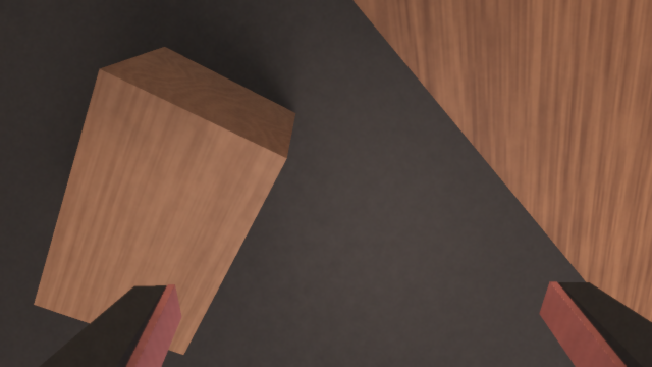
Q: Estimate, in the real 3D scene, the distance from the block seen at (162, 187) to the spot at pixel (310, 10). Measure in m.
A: I get 0.083 m.
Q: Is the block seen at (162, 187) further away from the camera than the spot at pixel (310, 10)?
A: No.
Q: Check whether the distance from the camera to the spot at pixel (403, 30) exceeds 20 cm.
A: No.
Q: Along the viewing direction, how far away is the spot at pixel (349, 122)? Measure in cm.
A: Roughly 16.4 cm.
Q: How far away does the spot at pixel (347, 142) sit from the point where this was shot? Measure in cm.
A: I'd estimate 16.8 cm.
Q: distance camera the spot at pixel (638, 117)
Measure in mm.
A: Estimated at 166 mm.
